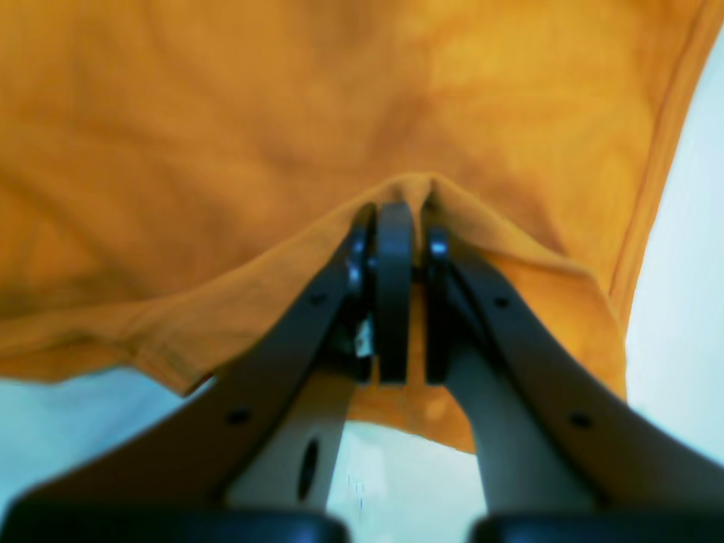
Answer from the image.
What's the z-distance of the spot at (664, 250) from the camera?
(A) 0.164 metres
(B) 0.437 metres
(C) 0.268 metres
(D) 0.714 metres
A
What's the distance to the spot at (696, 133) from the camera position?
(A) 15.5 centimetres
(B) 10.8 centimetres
A
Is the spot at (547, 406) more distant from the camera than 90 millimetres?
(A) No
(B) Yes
A
